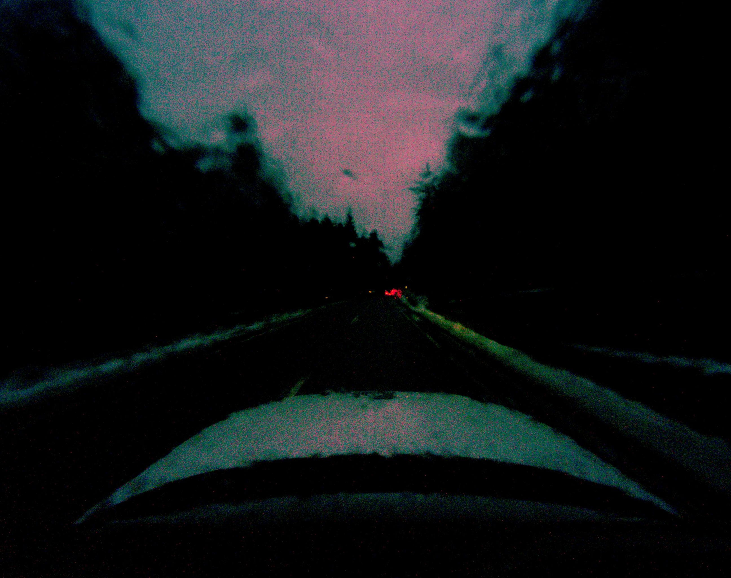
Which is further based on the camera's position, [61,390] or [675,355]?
[61,390]

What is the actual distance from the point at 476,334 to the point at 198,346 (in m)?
8.27

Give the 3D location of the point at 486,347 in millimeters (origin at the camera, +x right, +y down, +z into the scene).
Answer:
(2731, 1396, 6444)

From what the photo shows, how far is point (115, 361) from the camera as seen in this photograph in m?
7.11

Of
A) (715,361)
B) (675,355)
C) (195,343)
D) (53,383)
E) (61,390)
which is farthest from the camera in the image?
(195,343)

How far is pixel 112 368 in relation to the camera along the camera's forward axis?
6202 mm

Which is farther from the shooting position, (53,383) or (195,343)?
(195,343)

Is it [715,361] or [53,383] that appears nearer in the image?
[715,361]

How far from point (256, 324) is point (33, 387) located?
9.30 meters

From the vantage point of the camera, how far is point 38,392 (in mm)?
4850

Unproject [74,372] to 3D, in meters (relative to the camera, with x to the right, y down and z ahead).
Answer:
(-6.69, 1.89, 6.17)

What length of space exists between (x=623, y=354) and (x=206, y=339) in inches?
472

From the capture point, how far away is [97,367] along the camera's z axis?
6645mm

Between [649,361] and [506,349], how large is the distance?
2.92 meters

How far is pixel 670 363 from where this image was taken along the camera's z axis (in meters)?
2.83

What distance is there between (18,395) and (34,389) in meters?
0.36

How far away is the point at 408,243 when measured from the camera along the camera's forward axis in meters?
65.1

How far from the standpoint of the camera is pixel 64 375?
5770mm

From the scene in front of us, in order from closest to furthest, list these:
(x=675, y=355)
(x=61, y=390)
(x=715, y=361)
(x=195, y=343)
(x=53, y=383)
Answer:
1. (x=715, y=361)
2. (x=675, y=355)
3. (x=61, y=390)
4. (x=53, y=383)
5. (x=195, y=343)

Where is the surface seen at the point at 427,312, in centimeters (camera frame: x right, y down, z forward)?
(326, 145, 1576)

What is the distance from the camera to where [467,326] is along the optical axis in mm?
9227

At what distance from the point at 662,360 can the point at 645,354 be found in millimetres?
228

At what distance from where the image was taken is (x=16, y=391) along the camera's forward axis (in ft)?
16.4
